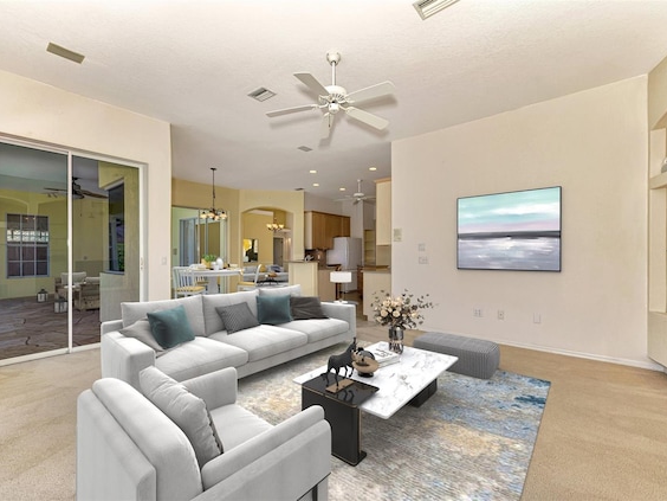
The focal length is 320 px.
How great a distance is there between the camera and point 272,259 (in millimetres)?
11951

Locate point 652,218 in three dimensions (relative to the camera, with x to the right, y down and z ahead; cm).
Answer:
(347, -35, 342)

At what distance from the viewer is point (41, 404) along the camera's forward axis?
275cm

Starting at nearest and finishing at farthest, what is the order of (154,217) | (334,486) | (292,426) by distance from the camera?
(292,426) → (334,486) → (154,217)

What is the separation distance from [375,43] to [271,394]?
3.33m

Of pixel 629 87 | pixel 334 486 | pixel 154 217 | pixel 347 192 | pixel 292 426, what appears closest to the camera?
pixel 292 426

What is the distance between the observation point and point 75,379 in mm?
3289

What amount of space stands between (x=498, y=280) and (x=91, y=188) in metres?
5.82

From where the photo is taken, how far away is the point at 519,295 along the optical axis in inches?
171

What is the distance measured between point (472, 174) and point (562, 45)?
1.95 metres

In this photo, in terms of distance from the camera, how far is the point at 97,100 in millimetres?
4086

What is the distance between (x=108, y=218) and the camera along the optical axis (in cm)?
469

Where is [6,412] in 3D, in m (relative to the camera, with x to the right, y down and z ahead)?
(-2.62, 1.30, 2.61)

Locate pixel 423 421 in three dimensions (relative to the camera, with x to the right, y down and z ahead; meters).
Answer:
(0.70, 1.32, 2.46)

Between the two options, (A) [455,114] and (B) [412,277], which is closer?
(A) [455,114]

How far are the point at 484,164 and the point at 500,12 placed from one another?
2357 mm

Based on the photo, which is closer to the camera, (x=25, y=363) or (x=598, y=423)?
(x=598, y=423)

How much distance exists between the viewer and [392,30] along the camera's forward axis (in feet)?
9.03

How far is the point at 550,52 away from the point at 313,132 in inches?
127

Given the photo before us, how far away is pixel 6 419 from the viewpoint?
250 cm

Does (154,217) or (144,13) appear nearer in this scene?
(144,13)

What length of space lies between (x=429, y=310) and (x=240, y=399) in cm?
333

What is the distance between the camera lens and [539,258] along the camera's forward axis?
4146 millimetres
